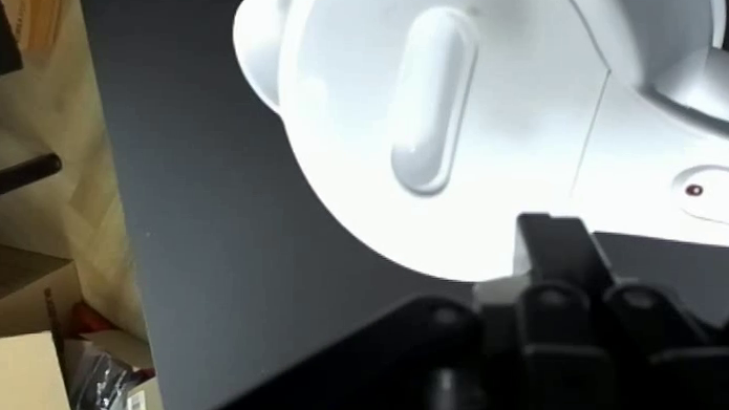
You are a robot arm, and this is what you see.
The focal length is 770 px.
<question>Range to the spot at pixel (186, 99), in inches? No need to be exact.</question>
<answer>21 in</answer>
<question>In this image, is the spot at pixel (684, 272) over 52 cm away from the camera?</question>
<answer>No</answer>
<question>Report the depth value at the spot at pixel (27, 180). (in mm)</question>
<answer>1777 mm</answer>
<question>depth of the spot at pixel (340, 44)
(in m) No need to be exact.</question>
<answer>0.24 m</answer>
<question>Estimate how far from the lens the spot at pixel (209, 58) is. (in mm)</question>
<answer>508 mm</answer>
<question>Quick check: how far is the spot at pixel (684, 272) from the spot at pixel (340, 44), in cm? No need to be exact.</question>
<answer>25 cm</answer>
